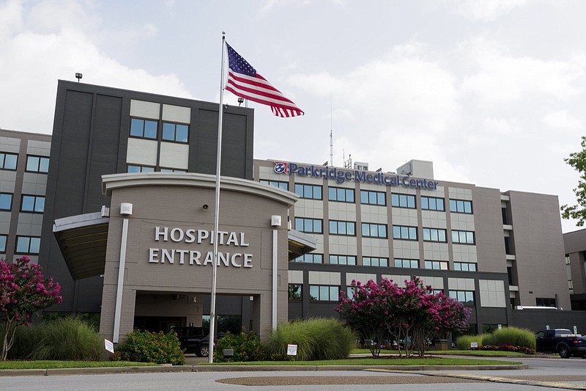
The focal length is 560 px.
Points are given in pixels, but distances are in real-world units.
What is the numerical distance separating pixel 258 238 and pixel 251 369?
7.76 m

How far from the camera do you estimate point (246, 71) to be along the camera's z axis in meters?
23.9

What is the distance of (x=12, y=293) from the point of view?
2120 centimetres

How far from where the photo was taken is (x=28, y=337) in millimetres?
22188

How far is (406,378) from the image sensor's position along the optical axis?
1576cm

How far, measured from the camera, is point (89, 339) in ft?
69.8

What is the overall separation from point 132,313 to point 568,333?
29.2 metres

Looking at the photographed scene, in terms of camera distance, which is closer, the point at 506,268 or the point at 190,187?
the point at 190,187

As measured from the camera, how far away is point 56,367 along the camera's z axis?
55.3 feet

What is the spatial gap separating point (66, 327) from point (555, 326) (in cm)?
5014

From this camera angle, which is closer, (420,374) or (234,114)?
(420,374)

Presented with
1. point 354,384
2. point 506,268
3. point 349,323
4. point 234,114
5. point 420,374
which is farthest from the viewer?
point 506,268

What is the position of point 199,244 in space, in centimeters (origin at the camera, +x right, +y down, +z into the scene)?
(-411, 216, 2478)

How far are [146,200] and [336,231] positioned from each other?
35584mm

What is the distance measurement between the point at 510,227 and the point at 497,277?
14.2m

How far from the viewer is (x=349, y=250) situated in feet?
191

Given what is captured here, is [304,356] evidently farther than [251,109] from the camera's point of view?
No

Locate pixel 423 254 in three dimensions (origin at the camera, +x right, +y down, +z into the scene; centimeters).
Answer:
(1407, 642, 6091)

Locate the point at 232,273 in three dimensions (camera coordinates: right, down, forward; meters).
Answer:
(-2.68, 3.44, 24.92)

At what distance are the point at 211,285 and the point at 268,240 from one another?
3635 mm

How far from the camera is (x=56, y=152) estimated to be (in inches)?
1610

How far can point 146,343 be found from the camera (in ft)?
70.4

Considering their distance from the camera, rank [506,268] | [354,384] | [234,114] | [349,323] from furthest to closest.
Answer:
[506,268] → [234,114] → [349,323] → [354,384]
